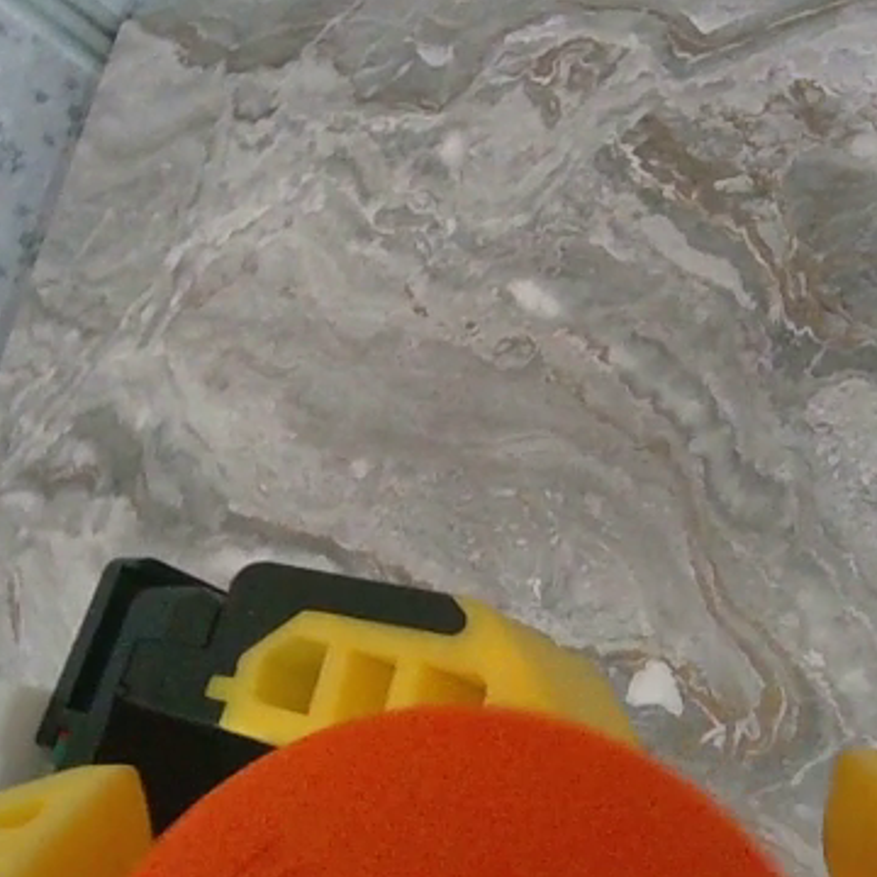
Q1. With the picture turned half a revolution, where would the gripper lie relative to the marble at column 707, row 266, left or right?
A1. right

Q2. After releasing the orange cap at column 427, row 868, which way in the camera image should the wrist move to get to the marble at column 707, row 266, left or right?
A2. right

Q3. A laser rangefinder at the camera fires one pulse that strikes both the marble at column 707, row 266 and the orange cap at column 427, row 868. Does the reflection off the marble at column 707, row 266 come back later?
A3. yes

